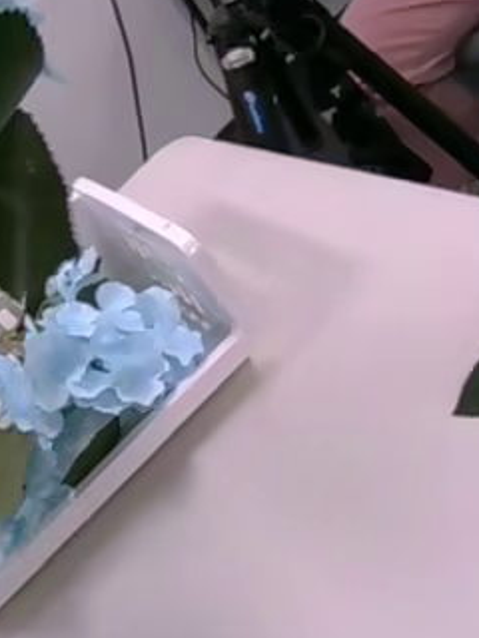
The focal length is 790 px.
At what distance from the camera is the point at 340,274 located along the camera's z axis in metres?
0.668

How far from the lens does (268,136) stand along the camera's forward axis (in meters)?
1.027

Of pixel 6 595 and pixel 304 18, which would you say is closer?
pixel 6 595

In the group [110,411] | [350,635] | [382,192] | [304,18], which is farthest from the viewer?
[304,18]

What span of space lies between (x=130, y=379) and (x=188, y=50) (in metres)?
2.137

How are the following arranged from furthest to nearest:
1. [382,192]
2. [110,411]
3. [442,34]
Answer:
[442,34], [382,192], [110,411]

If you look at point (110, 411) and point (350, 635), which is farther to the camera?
point (110, 411)

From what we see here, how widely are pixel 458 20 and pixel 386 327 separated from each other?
0.935m

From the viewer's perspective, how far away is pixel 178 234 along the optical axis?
2.001ft

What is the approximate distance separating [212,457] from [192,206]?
365 millimetres

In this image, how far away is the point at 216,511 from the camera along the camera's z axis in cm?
56.7

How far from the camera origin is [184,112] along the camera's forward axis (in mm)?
2571

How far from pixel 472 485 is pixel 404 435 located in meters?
0.062

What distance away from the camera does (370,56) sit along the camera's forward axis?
1051 millimetres

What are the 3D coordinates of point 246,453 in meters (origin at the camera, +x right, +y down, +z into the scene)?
(0.004, 0.100, 0.589)

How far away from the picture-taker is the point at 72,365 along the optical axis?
59.0 cm

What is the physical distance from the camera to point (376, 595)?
46.2cm

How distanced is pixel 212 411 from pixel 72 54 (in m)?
1.936

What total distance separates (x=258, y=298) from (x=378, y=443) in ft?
0.711

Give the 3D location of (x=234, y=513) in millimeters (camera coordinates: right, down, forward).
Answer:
(-4, 137, 557)

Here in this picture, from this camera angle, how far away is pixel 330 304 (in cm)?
65.1

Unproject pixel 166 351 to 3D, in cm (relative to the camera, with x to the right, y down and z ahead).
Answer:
(-5.8, 2.6, 62.2)

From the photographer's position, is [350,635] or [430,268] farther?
[430,268]
